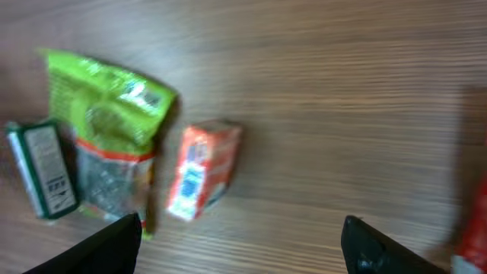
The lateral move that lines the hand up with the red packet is 0.171 m right.
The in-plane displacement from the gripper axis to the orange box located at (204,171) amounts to 0.027 m left and 0.027 m down.
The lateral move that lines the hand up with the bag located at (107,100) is 0.123 m left.
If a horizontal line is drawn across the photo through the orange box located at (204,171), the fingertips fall below it.
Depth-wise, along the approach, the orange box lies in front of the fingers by 0.081 m.
